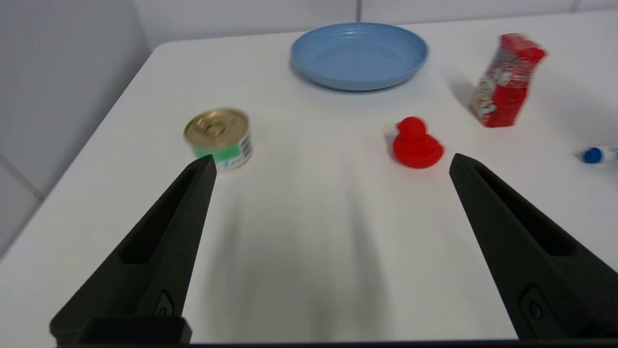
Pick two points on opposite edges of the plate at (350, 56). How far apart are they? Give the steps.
Physical size ≈ 19.5 cm
Opposite edges: (291, 56), (427, 56)
Size in the image = 427 - 291 = 136 px
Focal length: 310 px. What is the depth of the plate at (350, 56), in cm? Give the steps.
Depth = focal length × physical size / size in the image = 310 × 19.5 / 136 = 44.4 cm
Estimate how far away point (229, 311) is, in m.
0.221
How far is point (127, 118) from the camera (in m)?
0.407
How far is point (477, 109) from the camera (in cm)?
35.9
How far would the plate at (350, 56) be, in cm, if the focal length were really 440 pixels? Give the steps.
Depth = focal length × physical size / size in the image = 440 × 19.5 / 136 = 63.1 cm
